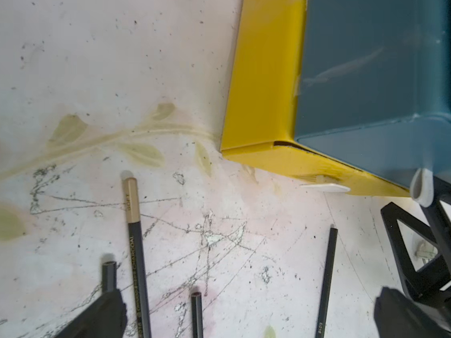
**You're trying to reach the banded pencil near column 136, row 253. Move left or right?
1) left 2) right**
1

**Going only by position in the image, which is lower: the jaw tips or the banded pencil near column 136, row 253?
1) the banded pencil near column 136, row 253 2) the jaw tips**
2

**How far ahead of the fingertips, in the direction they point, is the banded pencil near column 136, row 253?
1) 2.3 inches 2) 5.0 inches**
1

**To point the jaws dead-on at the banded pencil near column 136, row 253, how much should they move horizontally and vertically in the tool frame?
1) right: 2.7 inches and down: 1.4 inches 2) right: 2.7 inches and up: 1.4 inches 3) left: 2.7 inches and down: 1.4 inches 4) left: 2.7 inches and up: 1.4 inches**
3

